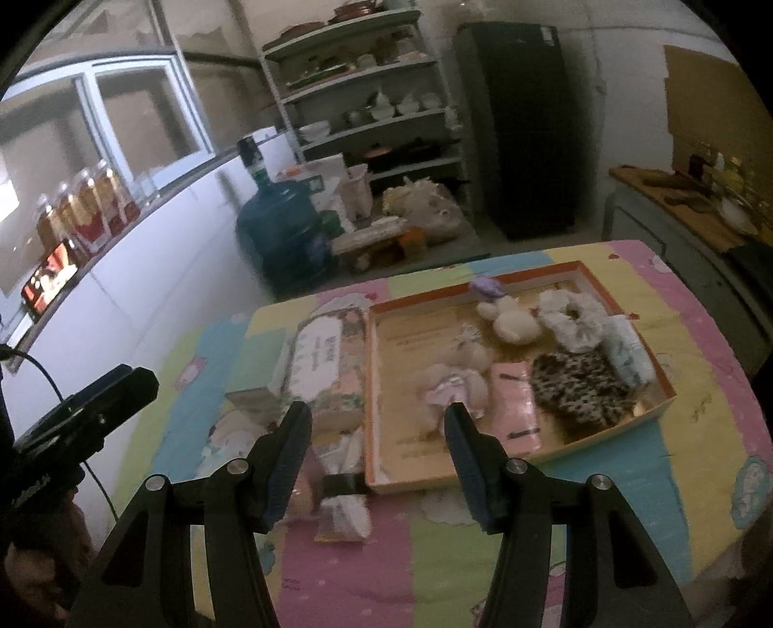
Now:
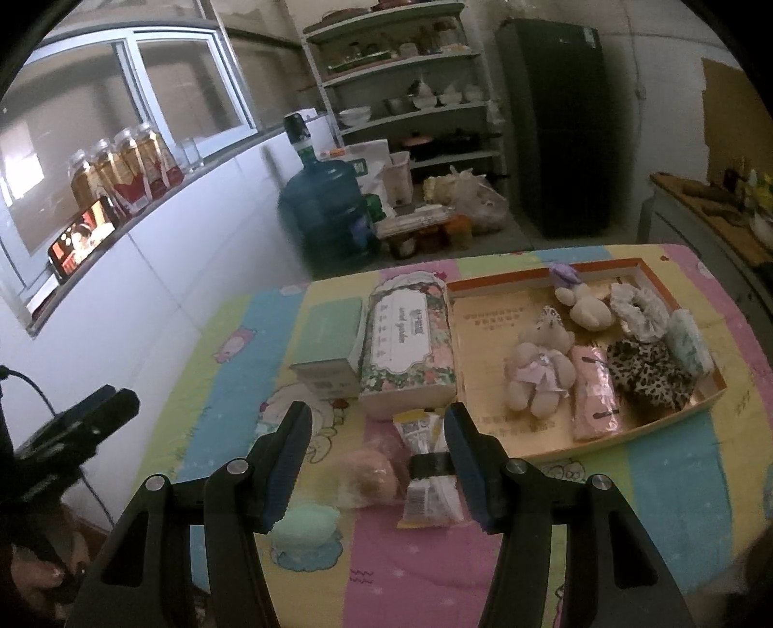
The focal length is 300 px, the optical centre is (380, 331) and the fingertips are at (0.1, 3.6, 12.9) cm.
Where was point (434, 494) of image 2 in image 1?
[341, 512]
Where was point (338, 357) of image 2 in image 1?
[260, 386]
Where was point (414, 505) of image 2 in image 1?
[326, 521]
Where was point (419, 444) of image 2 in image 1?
[328, 465]
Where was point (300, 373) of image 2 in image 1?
[234, 401]
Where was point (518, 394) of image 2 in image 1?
[426, 416]
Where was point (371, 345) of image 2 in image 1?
[290, 373]
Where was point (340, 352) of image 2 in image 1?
[263, 381]
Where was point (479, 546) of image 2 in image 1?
[389, 561]
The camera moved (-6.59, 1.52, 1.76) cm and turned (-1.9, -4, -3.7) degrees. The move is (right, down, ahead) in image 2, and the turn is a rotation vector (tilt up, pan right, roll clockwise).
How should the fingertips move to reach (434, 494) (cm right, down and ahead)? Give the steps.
In image 1: (341, 512)
Lens distortion: too large to triangulate
Estimated depth ~ 19.6 cm
Right of the camera ~ 4.0 cm
Down from the camera ~ 12.2 cm
From the fingertips = (right, down, depth) - fingertips = (4.0, 12.2, 19.6) - (0.1, 3.6, 12.9) = (3.9, 8.6, 6.7) cm
Between the fingers? no
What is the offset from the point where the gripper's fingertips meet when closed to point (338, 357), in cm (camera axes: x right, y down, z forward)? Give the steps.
In image 1: (260, 386)
Lens distortion: too large to triangulate
Estimated depth ~ 27.0 cm
Right of the camera = (x - centre x) * depth / focal length = (338 - 380) * 27.0 / 300 = -3.8 cm
Down from the camera = (y - centre y) * depth / focal length = (357 - 331) * 27.0 / 300 = 2.3 cm
From the fingertips = (right, down, depth) - fingertips = (-3.8, 2.3, 27.0) - (0.1, 3.6, 12.9) = (-3.9, -1.3, 14.1) cm
Between the fingers? no
